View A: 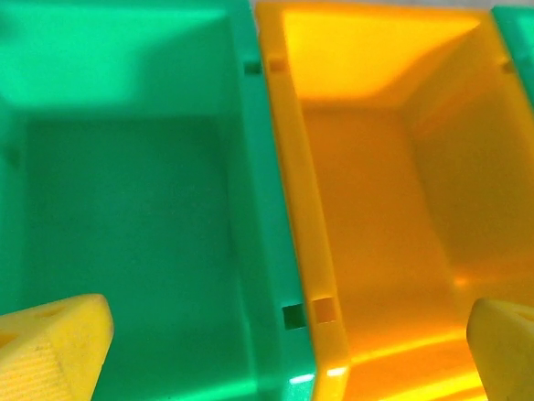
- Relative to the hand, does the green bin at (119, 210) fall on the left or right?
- left
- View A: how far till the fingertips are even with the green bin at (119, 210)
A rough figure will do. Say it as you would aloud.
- eighty-eight millimetres
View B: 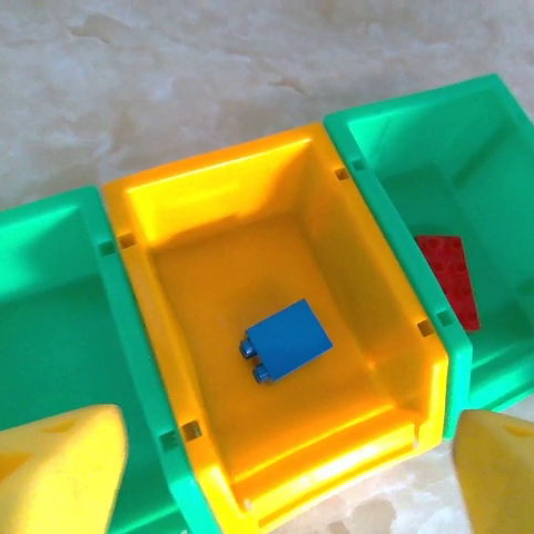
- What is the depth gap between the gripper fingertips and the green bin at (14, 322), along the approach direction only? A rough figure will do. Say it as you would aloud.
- one hundred forty-five millimetres
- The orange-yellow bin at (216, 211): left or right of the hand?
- left
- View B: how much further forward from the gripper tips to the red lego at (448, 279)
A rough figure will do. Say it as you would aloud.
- one hundred seventy-five millimetres
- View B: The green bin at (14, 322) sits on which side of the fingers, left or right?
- left
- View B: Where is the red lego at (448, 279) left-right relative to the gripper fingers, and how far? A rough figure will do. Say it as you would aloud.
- one hundred millimetres to the right
